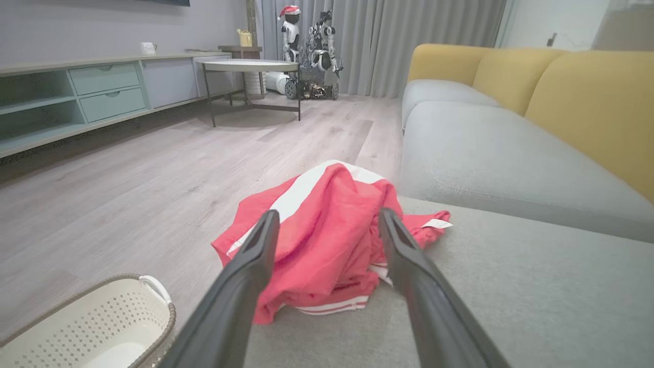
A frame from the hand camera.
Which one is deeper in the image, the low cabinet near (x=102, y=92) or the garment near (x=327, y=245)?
the low cabinet
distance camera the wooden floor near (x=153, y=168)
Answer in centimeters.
132.3 cm
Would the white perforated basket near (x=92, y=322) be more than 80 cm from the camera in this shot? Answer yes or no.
no
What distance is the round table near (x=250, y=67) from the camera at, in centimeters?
179.7 cm
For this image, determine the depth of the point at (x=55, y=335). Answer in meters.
0.464 m
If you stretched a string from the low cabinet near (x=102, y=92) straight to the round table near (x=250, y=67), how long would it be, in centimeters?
92.8 cm
